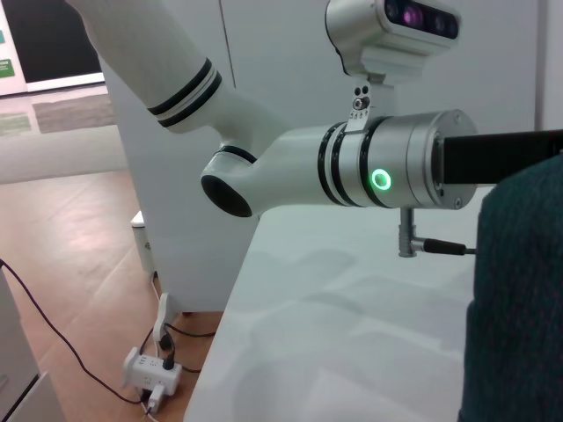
Range to the surface at (388, 236)?
A: 22in B: 13in C: 8in
A
Estimate depth: the surface at (324, 47).
A: 78in B: 27in C: 46in
C
Say how far the surface at (138, 405) is from the surface at (537, 38).
A: 47in B: 80in
A
Range to the surface at (537, 38)?
A: 29in B: 44in C: 19in D: 66in
B
Which is the closer of the two, the surface at (328, 261) or the surface at (130, 365)?
A: the surface at (130, 365) B: the surface at (328, 261)
B
If I'm looking through this camera, how far away is the surface at (293, 191)?
A: 13in B: 7in C: 2in D: 3in
A
What's the depth of the surface at (138, 405) in this frame?
A: 49in B: 27in C: 88in D: 15in
A
